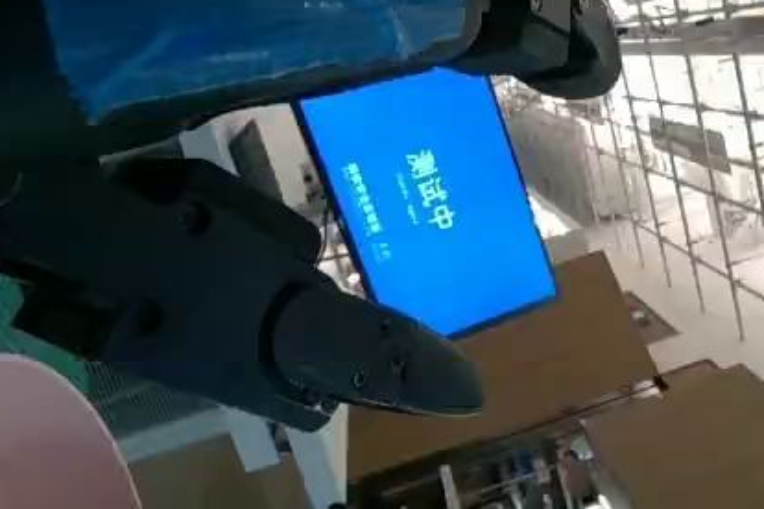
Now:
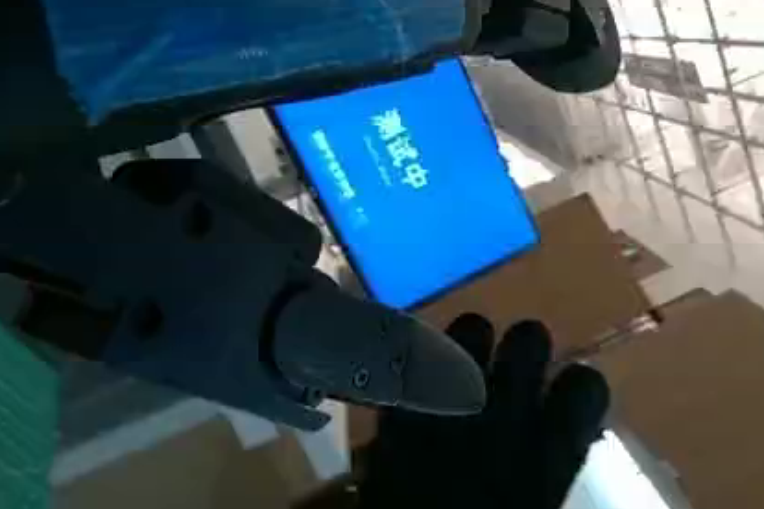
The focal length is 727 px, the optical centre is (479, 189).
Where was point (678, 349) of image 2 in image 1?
[680, 419]
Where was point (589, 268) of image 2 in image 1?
[598, 327]
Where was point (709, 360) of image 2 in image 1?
[712, 434]
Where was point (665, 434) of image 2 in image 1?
[660, 505]
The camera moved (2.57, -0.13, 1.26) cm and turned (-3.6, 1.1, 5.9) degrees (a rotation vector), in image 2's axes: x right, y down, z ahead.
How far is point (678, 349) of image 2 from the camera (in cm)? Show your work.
Same point in image 1: (680, 419)
Lens distortion: small
Corrected for the turn = (680, 419) rotated by (3.6, -1.1, -5.9) degrees = (682, 348)
Shift in x = 682 - 678 = 4 px, too small to triangulate
Estimated depth ≈ 349.4 cm
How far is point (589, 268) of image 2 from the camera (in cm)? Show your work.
Same point in image 1: (598, 327)
Lens distortion: small
Corrected for the turn = (598, 327) rotated by (3.6, -1.1, -5.9) degrees = (594, 268)
Shift in x = 594 - 589 = 5 px, too small to triangulate
Estimated depth ≈ 410.3 cm
